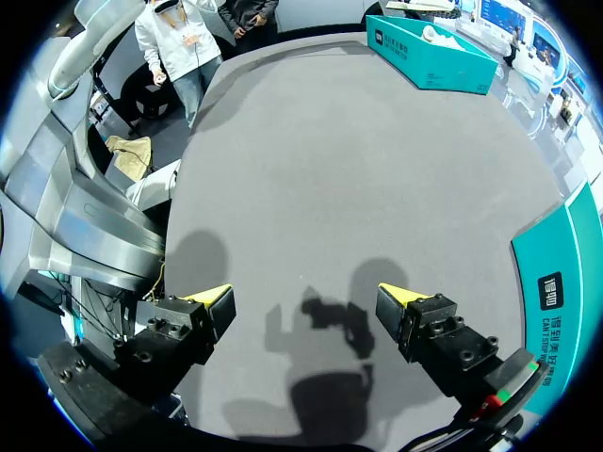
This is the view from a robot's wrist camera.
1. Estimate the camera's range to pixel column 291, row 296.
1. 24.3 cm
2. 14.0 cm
1.
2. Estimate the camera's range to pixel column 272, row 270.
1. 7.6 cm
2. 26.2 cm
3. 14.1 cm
2.
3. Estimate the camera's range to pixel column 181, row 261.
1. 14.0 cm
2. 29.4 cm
2.
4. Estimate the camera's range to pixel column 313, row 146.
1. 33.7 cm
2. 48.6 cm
1.
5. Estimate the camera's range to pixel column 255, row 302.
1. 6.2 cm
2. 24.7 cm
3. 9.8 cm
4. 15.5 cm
2.
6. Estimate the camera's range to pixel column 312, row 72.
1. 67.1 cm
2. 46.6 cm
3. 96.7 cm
2.
